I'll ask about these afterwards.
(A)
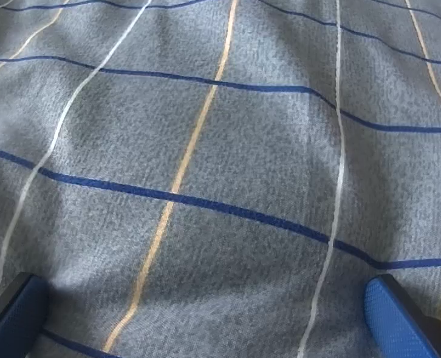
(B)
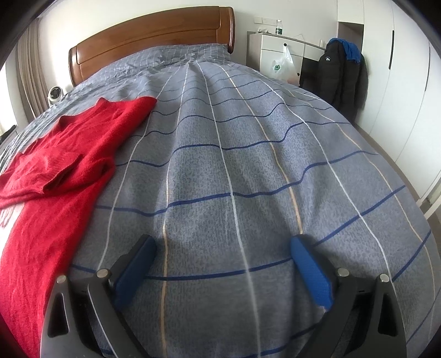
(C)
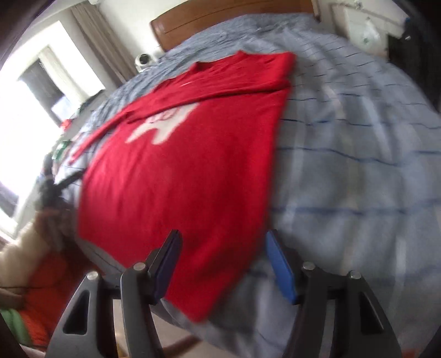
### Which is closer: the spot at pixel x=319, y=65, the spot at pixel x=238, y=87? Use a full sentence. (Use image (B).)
Comparing the spot at pixel x=319, y=65 and the spot at pixel x=238, y=87, the smaller distance from the camera belongs to the spot at pixel x=238, y=87.

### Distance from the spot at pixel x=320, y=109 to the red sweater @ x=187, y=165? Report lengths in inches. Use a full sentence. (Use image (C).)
The real-world distance between the red sweater @ x=187, y=165 and the spot at pixel x=320, y=109 is approximately 6.4 inches.

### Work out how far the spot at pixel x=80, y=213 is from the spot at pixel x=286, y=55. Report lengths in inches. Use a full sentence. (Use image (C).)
The straight-line distance between the spot at pixel x=80, y=213 and the spot at pixel x=286, y=55 is 18.8 inches.

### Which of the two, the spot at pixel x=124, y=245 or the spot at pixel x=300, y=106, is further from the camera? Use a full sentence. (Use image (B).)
Between the spot at pixel x=124, y=245 and the spot at pixel x=300, y=106, the one lying at greater depth is the spot at pixel x=300, y=106.

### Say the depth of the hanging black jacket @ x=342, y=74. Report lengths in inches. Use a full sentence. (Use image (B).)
The hanging black jacket @ x=342, y=74 is at a depth of 38.2 inches.

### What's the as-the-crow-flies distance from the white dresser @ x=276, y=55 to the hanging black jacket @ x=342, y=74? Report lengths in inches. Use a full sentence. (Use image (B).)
The white dresser @ x=276, y=55 and the hanging black jacket @ x=342, y=74 are 24.8 inches apart.

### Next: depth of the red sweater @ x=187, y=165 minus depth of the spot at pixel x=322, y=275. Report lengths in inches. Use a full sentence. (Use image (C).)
Taking the spot at pixel x=322, y=275 as the reference, the red sweater @ x=187, y=165 is farther away by 3.5 inches.

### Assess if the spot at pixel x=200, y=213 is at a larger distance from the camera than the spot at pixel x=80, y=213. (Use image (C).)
Nope

